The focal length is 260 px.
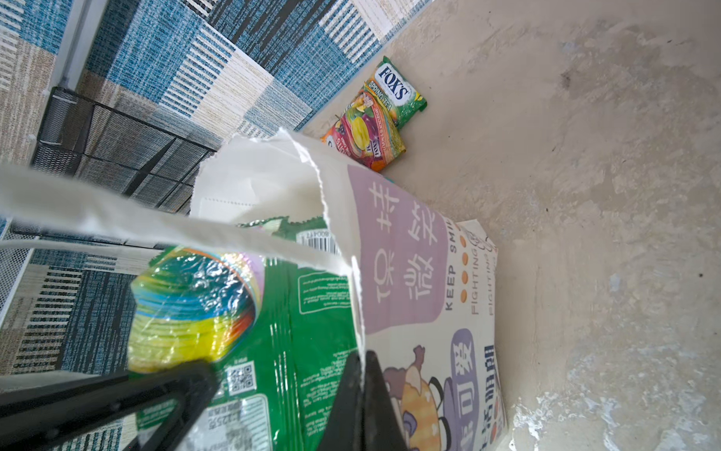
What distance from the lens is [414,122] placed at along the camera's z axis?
0.43 m

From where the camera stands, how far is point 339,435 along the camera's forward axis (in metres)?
0.06

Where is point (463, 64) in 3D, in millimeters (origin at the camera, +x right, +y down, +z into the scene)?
(158, -231, 398)

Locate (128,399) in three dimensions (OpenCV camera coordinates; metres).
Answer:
(-0.089, 0.063, 0.102)

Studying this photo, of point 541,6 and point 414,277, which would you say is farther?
point 541,6

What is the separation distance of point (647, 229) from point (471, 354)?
0.674 feet

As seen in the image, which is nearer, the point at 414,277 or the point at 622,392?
the point at 414,277

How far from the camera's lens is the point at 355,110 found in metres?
0.44

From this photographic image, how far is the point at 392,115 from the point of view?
43.1cm

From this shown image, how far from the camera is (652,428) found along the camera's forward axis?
21.0cm

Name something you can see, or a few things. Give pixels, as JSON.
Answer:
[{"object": "green snack packet", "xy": [274, 334]}]

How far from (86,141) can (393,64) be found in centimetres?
55.9

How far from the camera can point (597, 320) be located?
9.54 inches

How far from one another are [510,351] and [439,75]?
380mm

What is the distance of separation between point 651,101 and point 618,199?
0.318ft

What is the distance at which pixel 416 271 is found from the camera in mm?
134

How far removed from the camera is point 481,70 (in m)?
0.38

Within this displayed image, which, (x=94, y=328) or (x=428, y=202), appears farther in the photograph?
(x=94, y=328)
